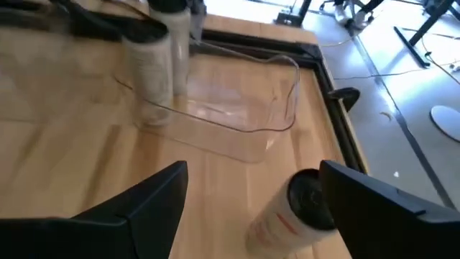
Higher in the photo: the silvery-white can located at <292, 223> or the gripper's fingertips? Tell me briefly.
The gripper's fingertips are higher in the photo.
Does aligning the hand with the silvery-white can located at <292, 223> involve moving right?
yes
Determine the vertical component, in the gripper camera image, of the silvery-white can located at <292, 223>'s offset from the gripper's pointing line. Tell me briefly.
Offset is 8.6 centimeters down.
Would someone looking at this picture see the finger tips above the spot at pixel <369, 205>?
Yes.
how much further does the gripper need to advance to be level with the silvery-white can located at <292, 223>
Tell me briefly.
About 5.9 centimeters, forward only.
